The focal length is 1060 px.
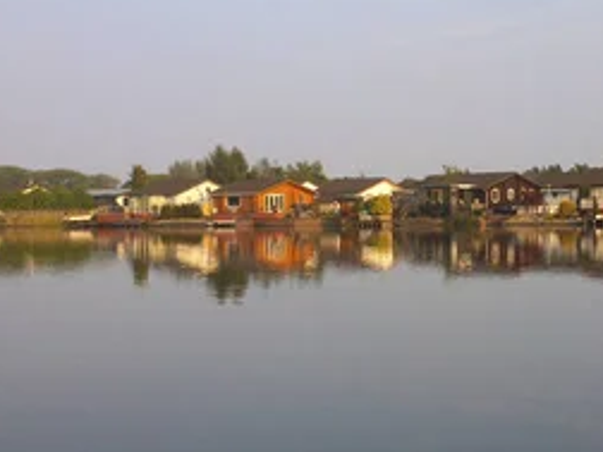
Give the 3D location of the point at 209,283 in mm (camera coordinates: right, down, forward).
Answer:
(-2397, 1520, 28277)

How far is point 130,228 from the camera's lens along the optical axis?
257 ft

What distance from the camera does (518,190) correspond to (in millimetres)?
74895

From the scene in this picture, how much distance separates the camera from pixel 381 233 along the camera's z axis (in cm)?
6375

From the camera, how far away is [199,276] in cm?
3095

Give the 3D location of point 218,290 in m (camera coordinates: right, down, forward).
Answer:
(-1.98, 1.58, 26.07)

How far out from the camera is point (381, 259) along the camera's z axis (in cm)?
3791

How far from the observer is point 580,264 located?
33.3 m

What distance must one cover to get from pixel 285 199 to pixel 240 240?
24.7m

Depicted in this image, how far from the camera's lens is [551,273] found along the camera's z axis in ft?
96.8

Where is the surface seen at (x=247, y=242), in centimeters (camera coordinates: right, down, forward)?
(-258, 83, 5228)

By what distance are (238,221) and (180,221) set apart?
407cm

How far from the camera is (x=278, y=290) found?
84.6ft

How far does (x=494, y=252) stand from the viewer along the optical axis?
40783 millimetres
